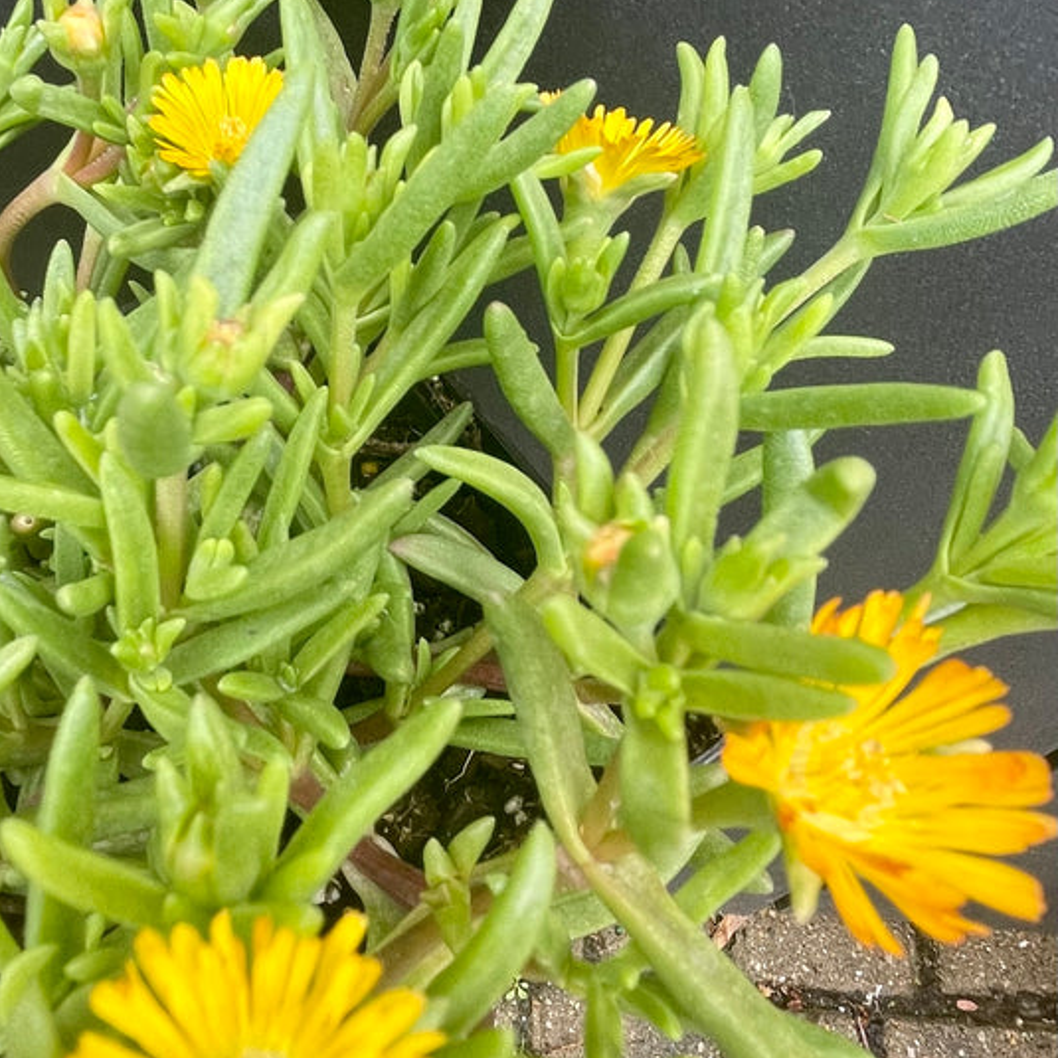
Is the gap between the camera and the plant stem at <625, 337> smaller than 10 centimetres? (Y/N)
N
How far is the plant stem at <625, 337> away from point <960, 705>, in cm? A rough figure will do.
About 9 centimetres
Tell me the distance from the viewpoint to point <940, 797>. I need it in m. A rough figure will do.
About 0.15 metres
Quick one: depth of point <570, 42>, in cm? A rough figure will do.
About 28 centimetres
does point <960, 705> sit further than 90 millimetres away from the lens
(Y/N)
Y
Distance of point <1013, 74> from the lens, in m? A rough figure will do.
About 0.26 metres
